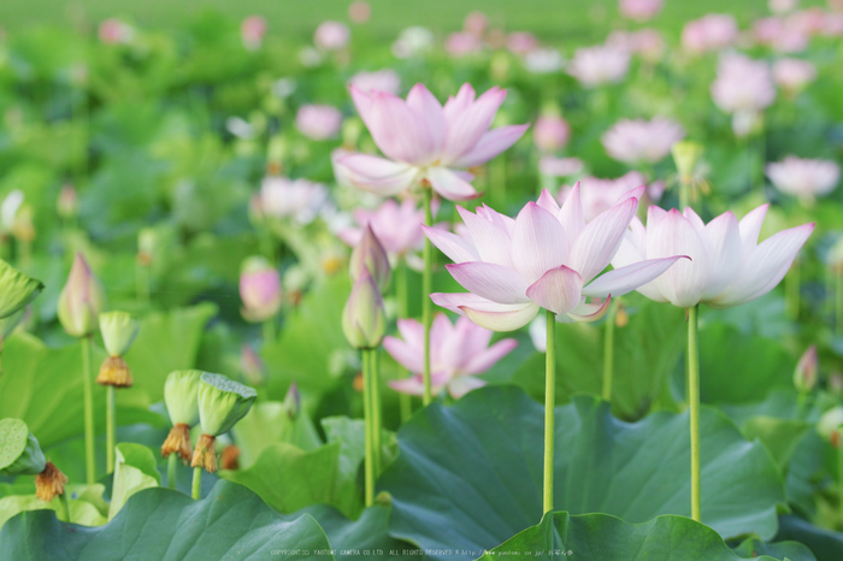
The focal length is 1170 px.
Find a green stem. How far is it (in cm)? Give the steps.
Pixel: (426, 295)
Edge pixels: (426, 187), (426, 403)
Size in the image = 403 - 187 = 216 px
True size ≈ 23.5 cm
Depth = focal length × true size / size in the image = 1170 × 23.5 / 216 = 127.3 cm
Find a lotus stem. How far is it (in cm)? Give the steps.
Pixel: (693, 401)
Edge pixels: (693, 307), (697, 521)
Size in the image = √((697 - 693)² + (521 - 307)²) = 214 px
True size ≈ 18.9 cm
Depth = focal length × true size / size in the image = 1170 × 18.9 / 214 = 103.3 cm
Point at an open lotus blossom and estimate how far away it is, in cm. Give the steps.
Pixel: (540, 263)
Edge pixels: (431, 296), (679, 255)
Size in the image = √((679 - 431)² + (296 - 255)²) = 251 px
True size ≈ 20.4 cm
Depth = focal length × true size / size in the image = 1170 × 20.4 / 251 = 95.1 cm
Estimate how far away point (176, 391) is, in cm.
104.2
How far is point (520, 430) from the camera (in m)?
1.27
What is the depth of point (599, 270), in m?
0.95
